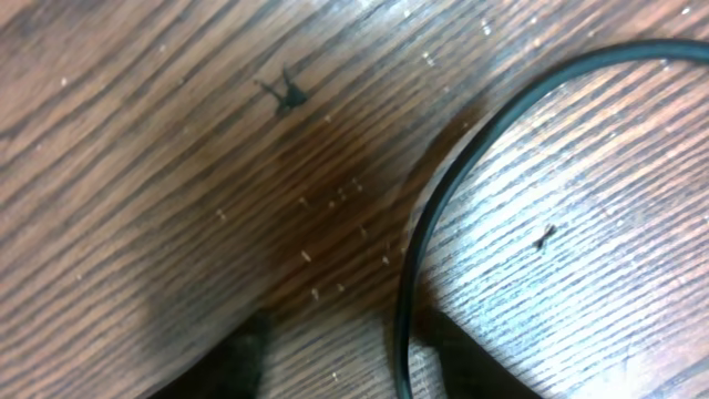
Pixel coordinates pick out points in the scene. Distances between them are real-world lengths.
Input: What's the distance between the spot at pixel (x=259, y=156) and the spot at pixel (x=275, y=268)? Reply in plain English.
Output: Measured in 3D, the distance from the spot at pixel (x=259, y=156) to the spot at pixel (x=275, y=268) is 0.029 meters.
Input: Which has the larger distance to the camera, the spot at pixel (x=553, y=98) or the spot at pixel (x=373, y=355)? Reply in plain English.
Output: Of the two, the spot at pixel (x=553, y=98) and the spot at pixel (x=373, y=355), the farther is the spot at pixel (x=373, y=355).
Input: Estimate the distance between the camera and the spot at pixel (x=259, y=156). Reply in plain English.
Output: From the viewpoint of this photo, the spot at pixel (x=259, y=156) is 0.082 meters away.
Input: Camera distance of the spot at pixel (x=256, y=20)? Reply in plain English.
Output: Along the camera's viewing axis, the spot at pixel (x=256, y=20) is 0.074 meters out.
Input: Estimate depth: the spot at pixel (x=275, y=268). Reply in plain English.
Output: The depth of the spot at pixel (x=275, y=268) is 0.091 meters.
Input: Tell me the distance from the viewpoint to the spot at pixel (x=49, y=130). Reply in plain English.
Output: The range from the camera to the spot at pixel (x=49, y=130) is 0.081 meters.
Input: the depth at the spot at pixel (x=342, y=100)? Reply in plain English.
Output: Relative to the camera, the spot at pixel (x=342, y=100) sits at a depth of 0.078 meters.
Input: Estimate, in the real 3D scene, the distance from the spot at pixel (x=342, y=100) to the spot at pixel (x=373, y=355). Reply in plain English.
Output: distance from the spot at pixel (x=342, y=100) to the spot at pixel (x=373, y=355) is roughly 0.068 meters
